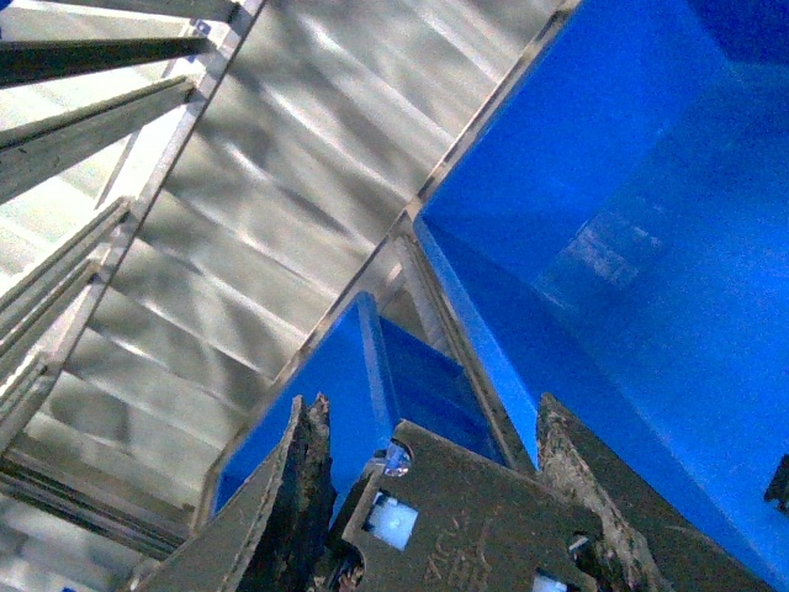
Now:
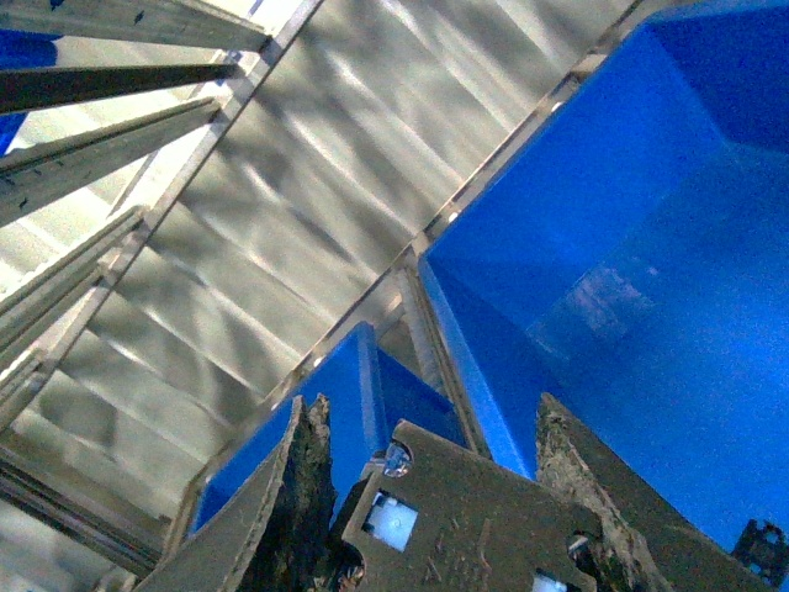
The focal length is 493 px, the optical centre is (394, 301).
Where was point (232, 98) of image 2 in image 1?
[205, 74]
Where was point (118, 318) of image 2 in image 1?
[118, 314]
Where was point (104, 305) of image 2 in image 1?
[101, 302]
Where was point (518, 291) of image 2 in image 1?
[519, 245]
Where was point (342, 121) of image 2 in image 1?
[322, 88]
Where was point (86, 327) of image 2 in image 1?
[87, 326]
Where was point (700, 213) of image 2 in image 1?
[705, 144]
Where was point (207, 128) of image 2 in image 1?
[184, 109]
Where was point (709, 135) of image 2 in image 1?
[710, 58]
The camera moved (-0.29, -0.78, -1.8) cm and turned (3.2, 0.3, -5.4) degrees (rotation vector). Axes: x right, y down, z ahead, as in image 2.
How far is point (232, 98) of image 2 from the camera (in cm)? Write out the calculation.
Match in image 1: (205, 74)
Lens distortion: small
Without the rotation = (205, 74) rotated by (-3.2, -0.3, 5.4) degrees = (227, 90)
Shift in y = 90 - 98 = -8 px, too small to triangulate
Depth by eye ≈ 86.2 cm
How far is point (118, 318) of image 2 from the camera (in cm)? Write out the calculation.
Match in image 1: (118, 314)
Lens distortion: small
Without the rotation = (118, 314) rotated by (-3.2, -0.3, 5.4) degrees = (113, 315)
Shift in x = 113 - 118 = -5 px, too small to triangulate
Depth by eye ≈ 108.2 cm
